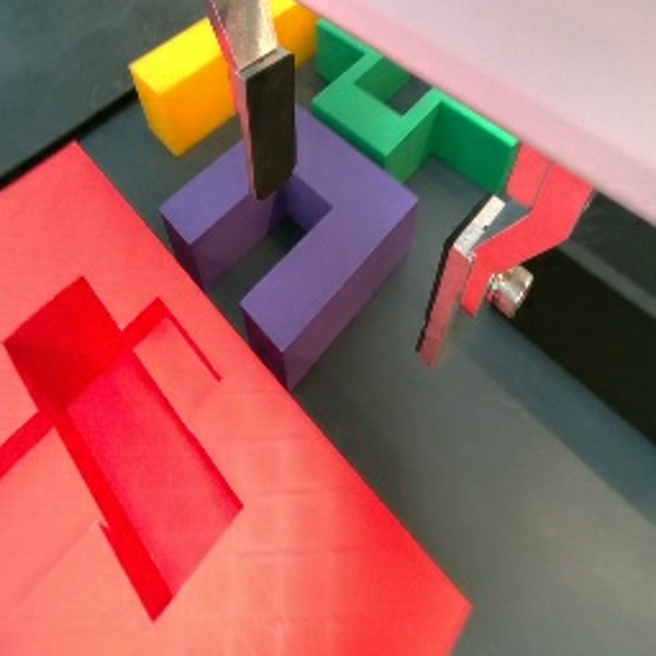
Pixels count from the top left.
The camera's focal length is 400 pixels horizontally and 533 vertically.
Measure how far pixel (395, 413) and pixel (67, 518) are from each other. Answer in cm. 13.7 cm
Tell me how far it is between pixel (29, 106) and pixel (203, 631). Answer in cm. It's about 28.9 cm.
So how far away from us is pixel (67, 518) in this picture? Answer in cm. The depth is 13.3 cm.
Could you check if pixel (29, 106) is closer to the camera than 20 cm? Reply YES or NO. NO.
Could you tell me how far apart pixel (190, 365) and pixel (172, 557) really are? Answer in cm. Just about 6.0 cm.
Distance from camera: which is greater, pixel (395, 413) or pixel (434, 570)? Pixel (395, 413) is deeper.
